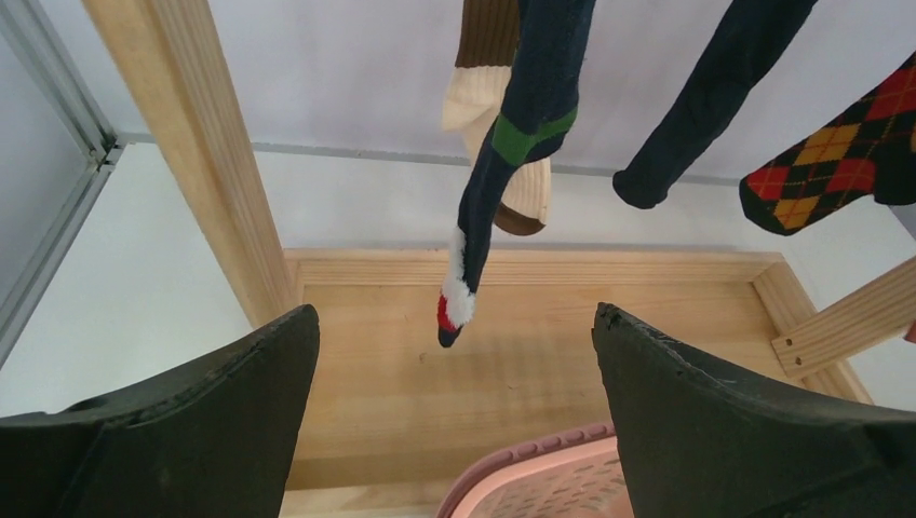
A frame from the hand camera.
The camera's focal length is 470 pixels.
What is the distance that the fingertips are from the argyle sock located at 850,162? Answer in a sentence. The gap between the jaw tips and the argyle sock located at 850,162 is about 41.3 centimetres.
